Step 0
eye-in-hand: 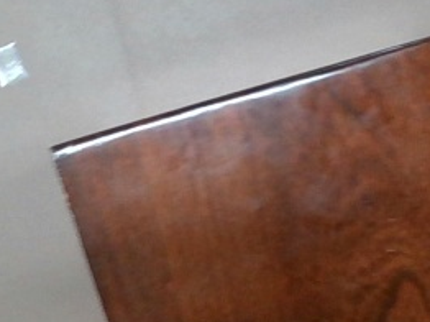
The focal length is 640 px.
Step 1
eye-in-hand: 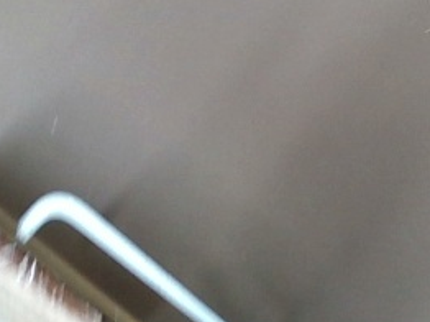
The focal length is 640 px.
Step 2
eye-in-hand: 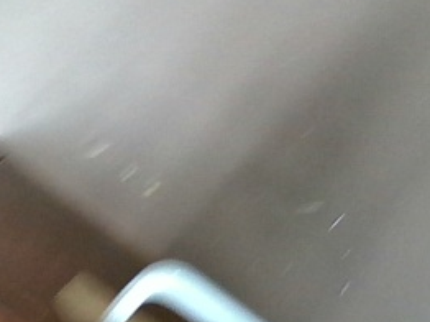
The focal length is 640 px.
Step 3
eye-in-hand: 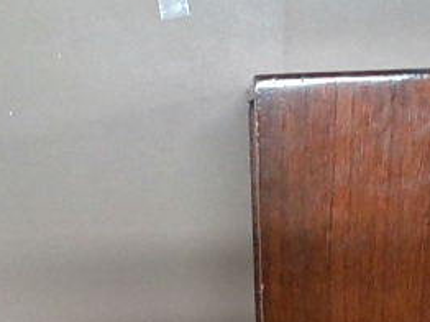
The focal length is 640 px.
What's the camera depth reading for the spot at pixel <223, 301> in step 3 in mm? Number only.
557

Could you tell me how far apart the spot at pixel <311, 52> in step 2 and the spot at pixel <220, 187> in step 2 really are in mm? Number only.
104

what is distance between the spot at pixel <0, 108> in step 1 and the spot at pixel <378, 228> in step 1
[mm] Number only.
313

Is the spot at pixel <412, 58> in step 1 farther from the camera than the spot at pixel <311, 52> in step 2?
Yes

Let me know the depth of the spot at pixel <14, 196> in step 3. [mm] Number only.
554

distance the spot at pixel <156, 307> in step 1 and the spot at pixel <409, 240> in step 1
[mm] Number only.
218

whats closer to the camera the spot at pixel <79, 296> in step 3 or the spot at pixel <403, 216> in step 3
spot at pixel <403, 216> in step 3

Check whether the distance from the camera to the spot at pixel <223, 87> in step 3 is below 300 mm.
No

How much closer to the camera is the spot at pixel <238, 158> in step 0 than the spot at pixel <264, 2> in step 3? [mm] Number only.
212

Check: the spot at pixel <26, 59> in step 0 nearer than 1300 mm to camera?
Yes

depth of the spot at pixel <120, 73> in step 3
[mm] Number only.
545

